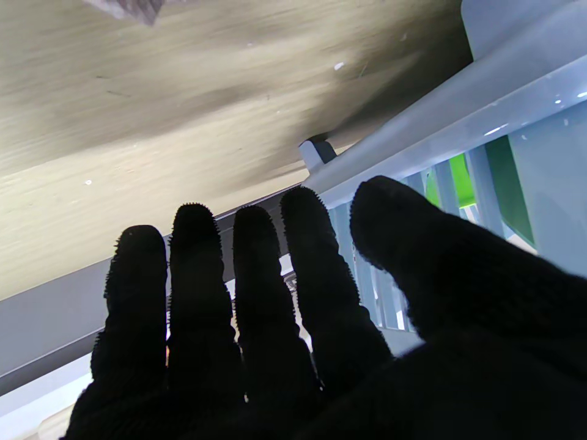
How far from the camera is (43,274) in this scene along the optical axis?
0.37 meters

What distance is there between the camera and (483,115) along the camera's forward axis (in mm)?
148

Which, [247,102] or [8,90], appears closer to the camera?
[8,90]

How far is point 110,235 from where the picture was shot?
32.0 centimetres

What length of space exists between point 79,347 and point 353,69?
1.640 ft

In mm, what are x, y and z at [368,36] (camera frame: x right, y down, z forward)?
(37, -92, 170)

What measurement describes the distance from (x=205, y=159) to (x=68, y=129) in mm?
114

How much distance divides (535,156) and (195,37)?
0.14m

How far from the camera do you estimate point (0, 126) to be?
105 mm

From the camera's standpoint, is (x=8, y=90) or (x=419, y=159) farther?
(x=419, y=159)

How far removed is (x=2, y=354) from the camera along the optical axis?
414mm

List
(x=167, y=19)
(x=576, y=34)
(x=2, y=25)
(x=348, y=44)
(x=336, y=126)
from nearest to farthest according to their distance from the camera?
(x=2, y=25), (x=167, y=19), (x=576, y=34), (x=348, y=44), (x=336, y=126)

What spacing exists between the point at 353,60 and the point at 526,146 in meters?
0.10

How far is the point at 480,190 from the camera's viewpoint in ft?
0.56

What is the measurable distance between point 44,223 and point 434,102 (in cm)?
25.0

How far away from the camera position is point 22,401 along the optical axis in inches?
16.45

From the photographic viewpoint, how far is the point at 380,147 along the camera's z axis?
0.686ft

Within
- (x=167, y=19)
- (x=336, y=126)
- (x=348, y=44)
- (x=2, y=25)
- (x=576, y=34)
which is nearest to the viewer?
(x=2, y=25)

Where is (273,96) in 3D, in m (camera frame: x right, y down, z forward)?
(-0.011, -0.069, 0.185)

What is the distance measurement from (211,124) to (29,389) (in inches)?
19.29

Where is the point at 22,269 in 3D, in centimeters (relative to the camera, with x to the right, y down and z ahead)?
(-26.3, 4.8, 29.8)

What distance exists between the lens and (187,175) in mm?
251

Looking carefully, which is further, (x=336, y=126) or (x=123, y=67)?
(x=336, y=126)
